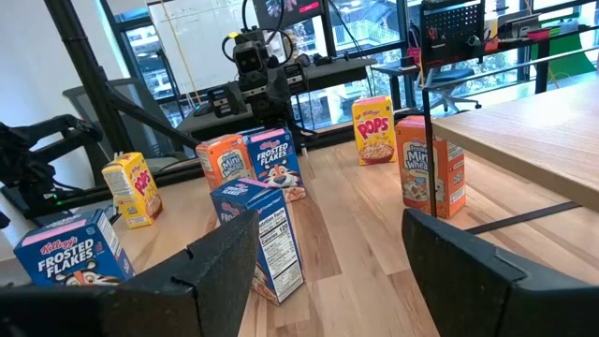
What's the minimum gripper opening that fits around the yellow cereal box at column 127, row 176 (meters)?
0.076 meters

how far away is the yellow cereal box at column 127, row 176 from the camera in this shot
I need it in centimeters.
52.8 centimeters

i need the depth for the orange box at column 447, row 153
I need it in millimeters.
356 millimeters

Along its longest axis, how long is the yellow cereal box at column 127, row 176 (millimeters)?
133 millimeters

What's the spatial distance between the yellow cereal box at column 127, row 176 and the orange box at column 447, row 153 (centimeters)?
51.0 centimeters

